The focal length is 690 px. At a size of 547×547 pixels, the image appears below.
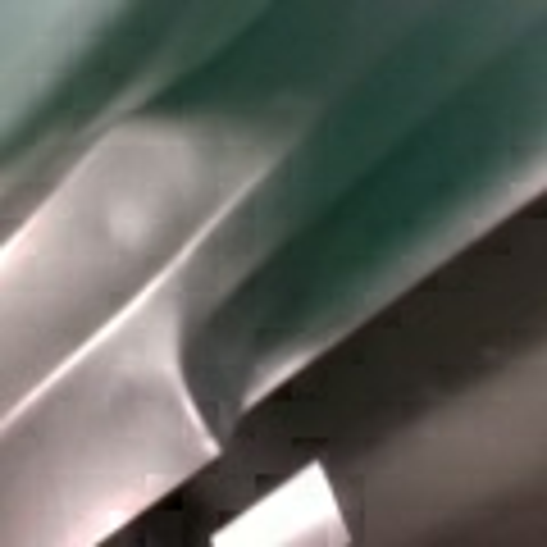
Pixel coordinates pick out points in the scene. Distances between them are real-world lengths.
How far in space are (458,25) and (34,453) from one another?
83 millimetres

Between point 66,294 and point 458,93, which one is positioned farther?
point 66,294

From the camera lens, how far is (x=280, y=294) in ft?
0.269

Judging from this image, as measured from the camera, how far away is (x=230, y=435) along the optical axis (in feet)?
0.294

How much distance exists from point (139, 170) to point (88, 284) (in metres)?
0.018

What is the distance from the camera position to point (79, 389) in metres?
0.100

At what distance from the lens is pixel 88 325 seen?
0.323 feet

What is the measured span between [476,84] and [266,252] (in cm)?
3.0

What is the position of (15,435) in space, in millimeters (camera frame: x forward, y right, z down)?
(106, -42, 21)

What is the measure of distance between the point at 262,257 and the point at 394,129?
2.2 cm

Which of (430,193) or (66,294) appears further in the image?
(66,294)

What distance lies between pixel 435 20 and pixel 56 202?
5.7cm

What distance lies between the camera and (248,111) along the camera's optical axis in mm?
84

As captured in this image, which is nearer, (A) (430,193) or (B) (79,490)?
(A) (430,193)

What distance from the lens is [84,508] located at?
102 millimetres

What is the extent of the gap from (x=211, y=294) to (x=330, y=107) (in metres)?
0.028

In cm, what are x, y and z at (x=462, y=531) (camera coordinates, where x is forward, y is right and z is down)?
(14.4, 3.4, 4.9)

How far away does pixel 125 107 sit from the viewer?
3.64 inches

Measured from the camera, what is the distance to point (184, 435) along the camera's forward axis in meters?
0.093

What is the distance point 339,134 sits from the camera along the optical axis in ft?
0.256

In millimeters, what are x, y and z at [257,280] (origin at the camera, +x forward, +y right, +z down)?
(84, -5, -2)
